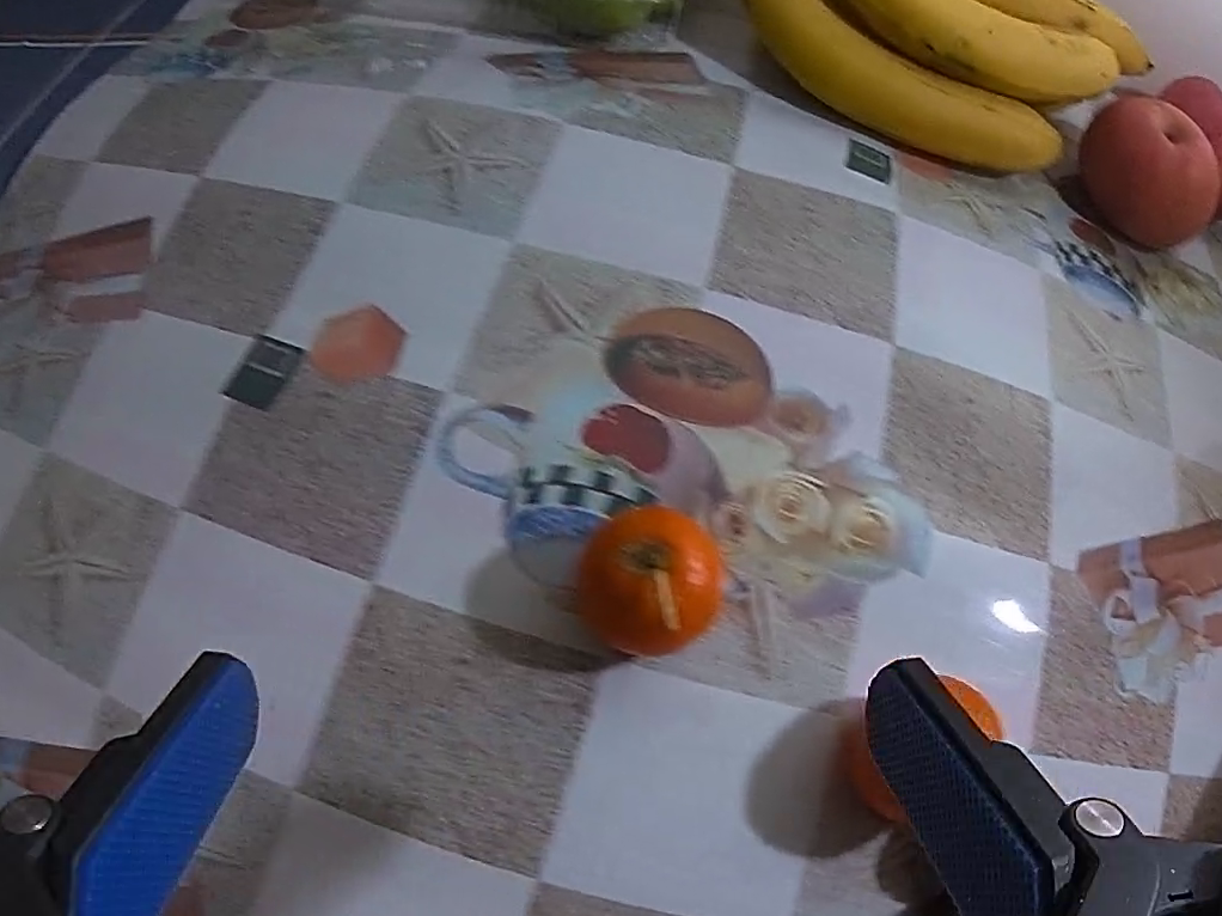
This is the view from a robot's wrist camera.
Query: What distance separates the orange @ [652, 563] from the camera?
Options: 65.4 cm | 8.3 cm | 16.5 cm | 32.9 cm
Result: 16.5 cm
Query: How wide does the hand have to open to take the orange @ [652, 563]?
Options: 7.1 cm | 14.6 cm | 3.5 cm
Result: 3.5 cm
